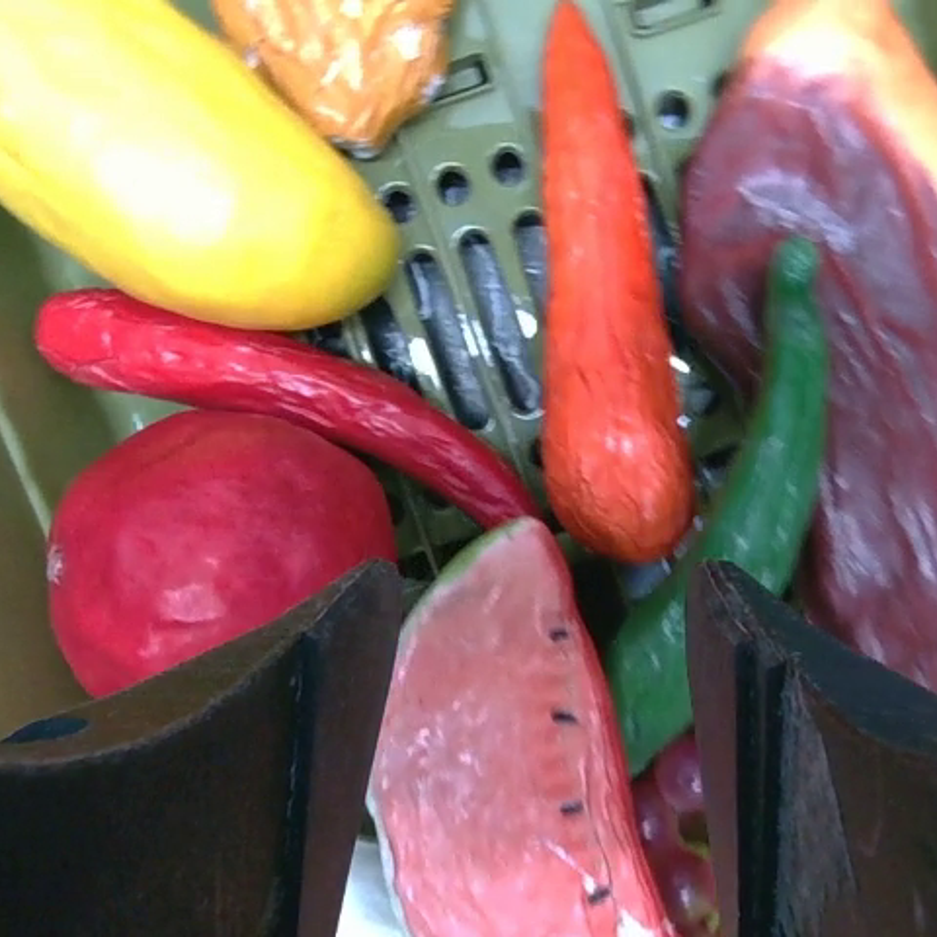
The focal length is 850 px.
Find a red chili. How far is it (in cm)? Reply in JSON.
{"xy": [122, 346], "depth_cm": 19.8}
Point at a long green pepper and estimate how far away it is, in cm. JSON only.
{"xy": [760, 516], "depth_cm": 18.3}
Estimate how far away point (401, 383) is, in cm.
21.3
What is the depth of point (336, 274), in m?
0.193
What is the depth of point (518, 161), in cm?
23.2
